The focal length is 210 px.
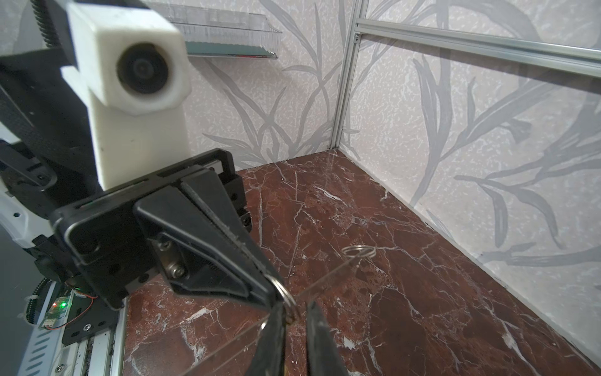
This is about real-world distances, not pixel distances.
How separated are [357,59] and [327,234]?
570 millimetres

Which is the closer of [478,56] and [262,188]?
[478,56]

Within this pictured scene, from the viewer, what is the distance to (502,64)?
415mm

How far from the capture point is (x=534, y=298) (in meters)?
0.44

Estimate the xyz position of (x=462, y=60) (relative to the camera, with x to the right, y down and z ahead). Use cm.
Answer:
(37.6, -26.9, 46.9)

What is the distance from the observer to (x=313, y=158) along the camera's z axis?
2.626 feet

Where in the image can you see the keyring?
(288, 298)

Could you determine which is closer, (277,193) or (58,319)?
(58,319)

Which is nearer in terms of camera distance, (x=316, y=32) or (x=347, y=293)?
(x=347, y=293)

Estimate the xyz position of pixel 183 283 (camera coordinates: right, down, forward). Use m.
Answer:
(-0.064, 0.052, 0.125)

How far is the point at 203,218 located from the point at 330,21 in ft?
2.47

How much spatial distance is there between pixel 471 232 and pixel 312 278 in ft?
1.39

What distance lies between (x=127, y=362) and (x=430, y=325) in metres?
0.52

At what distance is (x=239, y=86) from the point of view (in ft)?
2.11

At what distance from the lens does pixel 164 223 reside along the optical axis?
0.10 m

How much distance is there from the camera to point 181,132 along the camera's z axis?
13.0 centimetres

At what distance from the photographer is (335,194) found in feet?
2.16

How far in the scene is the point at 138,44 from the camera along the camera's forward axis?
0.08 metres
